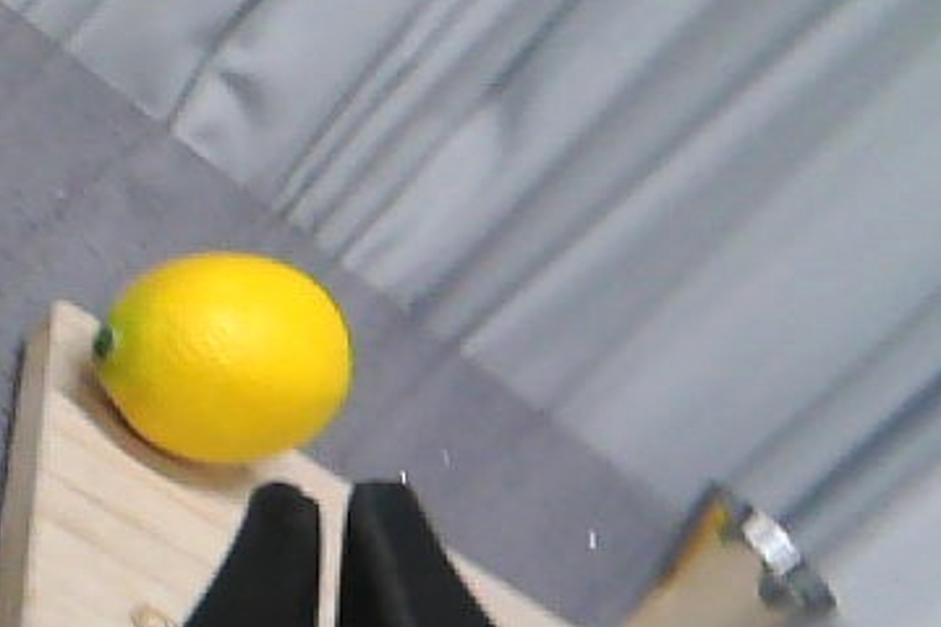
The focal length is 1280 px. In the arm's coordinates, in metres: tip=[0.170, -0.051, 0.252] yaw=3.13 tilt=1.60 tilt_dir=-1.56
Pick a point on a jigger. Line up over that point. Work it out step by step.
Jigger: pixel (704, 607)
Where the gripper would land: below the picture
Offset right in the picture ~ 0.174 m
Offset up in the picture ~ 0.195 m
Picture right, in the arm's axes = (cos(yaw), sin(yaw)) = (cos(3.13), sin(3.13)) = (-1.000, 0.012)
Picture up, in the arm's axes = (-sin(yaw), cos(yaw)) = (-0.012, -1.000)
Move = offset right * picture right + offset up * picture up = 0.174 * (-1.000, 0.012) + 0.195 * (-0.012, -1.000) = (-0.176, -0.193) m
Goal = tip + move = (0.170, -0.051) + (-0.176, -0.193) = (-0.006, -0.244) m
Length of the move = sqrt((-0.176)**2 + (-0.193)**2) = 0.261 m
Lined up already (within 0.02 m)? 0.261 >= 0.02, so no
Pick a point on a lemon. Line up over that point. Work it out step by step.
Lemon: pixel (228, 356)
Where the gripper would land: below the picture
Offset right in the picture ~ 0.045 m
Offset up in the picture ~ 0.243 m
Picture right, in the arm's axes = (cos(yaw), sin(yaw)) = (cos(3.13), sin(3.13)) = (-1.000, 0.012)
Picture up, in the arm's axes = (-sin(yaw), cos(yaw)) = (-0.012, -1.000)
Move = offset right * picture right + offset up * picture up = 0.045 * (-1.000, 0.012) + 0.243 * (-0.012, -1.000) = (-0.048, -0.242) m
Goal = tip + move = (0.170, -0.051) + (-0.048, -0.242) = (0.122, -0.293) m
Length of the move = sqrt((-0.048)**2 + (-0.242)**2) = 0.247 m
Lined up already (within 0.02 m)? 0.247 >= 0.02, so no
